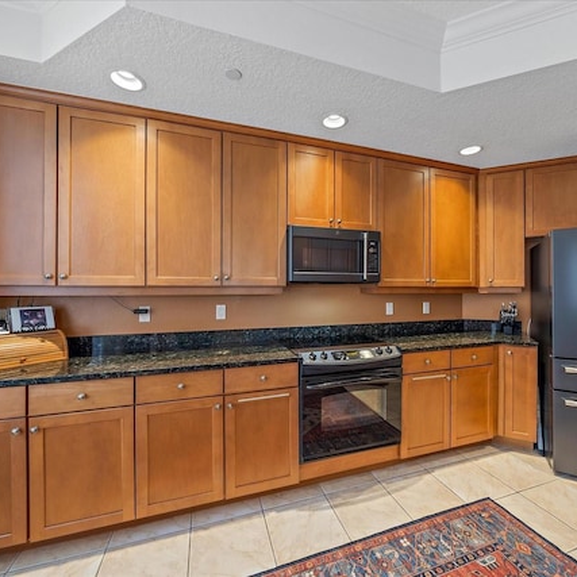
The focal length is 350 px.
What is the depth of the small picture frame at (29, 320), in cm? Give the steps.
Edge pixels: (8, 320), (55, 317)
Actual size ≈ 27.6 cm
Apparent size = √((55 − 8)² + (320 − 317)²) = 47 px
Depth = focal length × actual size ÷ apparent size = 350 × 27.6 ÷ 47 = 205.5 cm
